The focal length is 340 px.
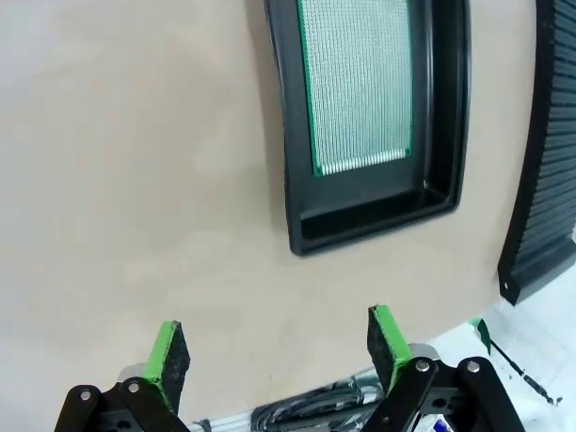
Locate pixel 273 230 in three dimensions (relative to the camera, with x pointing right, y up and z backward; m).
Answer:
(-0.010, -0.010, -0.231)

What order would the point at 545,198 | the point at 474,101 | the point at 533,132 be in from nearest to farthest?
the point at 474,101
the point at 533,132
the point at 545,198

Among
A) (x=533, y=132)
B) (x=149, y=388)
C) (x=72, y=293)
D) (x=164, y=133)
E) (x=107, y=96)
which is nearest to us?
(x=149, y=388)

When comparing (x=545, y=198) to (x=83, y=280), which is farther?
(x=545, y=198)

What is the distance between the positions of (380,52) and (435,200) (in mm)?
116

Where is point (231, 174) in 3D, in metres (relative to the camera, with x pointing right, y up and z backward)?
(-0.034, 0.025, -0.203)

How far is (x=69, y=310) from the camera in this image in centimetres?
20.3

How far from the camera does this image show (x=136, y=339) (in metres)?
0.23

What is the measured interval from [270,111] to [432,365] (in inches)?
6.24

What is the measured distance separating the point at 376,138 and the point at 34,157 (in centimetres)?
21.7

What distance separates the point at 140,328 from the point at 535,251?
1.445 ft

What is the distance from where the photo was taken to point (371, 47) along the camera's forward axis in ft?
0.64

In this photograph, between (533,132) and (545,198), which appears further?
(545,198)

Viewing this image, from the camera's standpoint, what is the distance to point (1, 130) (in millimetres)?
140

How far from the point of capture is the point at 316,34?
180 millimetres

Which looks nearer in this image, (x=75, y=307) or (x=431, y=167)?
(x=75, y=307)

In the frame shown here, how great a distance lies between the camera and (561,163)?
296 mm

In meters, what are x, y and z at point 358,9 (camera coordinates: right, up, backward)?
(0.043, 0.127, -0.180)

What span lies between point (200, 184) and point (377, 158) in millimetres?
122

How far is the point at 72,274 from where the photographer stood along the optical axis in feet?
0.64

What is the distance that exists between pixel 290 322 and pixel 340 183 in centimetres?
12.6

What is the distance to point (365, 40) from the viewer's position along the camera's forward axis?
191 millimetres

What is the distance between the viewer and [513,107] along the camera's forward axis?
0.856ft
